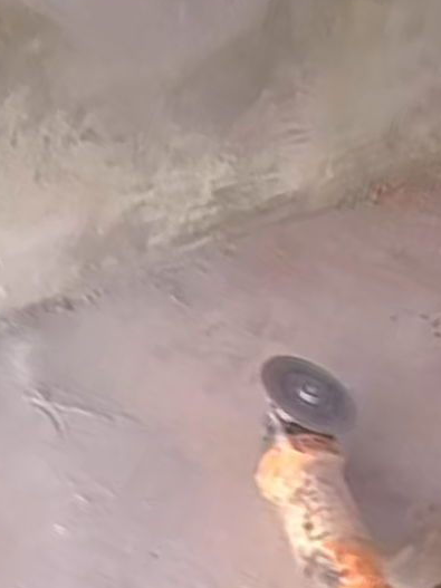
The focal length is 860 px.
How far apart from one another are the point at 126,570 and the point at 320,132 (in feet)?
2.097

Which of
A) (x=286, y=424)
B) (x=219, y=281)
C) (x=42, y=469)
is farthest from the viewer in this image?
(x=219, y=281)

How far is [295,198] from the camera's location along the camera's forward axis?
1.200 metres

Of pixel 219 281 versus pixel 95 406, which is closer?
pixel 95 406

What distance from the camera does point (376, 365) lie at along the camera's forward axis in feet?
3.307

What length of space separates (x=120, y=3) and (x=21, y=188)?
236 mm

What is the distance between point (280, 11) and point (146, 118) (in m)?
0.211

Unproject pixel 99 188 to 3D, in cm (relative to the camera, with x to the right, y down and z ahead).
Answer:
(-14.4, -12.8, 103.9)

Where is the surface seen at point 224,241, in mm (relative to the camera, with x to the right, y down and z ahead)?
(7, -73, 1180)

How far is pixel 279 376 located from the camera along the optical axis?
849 mm

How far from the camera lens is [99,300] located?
1.121m

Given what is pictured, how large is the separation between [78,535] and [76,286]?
1.167 feet

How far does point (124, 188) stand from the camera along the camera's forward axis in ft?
3.464

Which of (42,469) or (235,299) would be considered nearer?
(42,469)

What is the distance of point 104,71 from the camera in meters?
0.951

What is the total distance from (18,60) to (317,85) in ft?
1.351

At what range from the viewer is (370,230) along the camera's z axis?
1204 millimetres

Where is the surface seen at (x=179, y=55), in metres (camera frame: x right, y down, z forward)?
(-0.048, -0.278, 0.988)

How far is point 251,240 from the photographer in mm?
1182

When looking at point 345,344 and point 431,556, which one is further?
point 345,344

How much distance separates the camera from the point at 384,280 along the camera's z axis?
1137 mm

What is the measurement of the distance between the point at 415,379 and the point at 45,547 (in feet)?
1.443

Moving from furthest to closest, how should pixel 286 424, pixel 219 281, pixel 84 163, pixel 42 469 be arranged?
pixel 219 281 > pixel 84 163 > pixel 42 469 > pixel 286 424
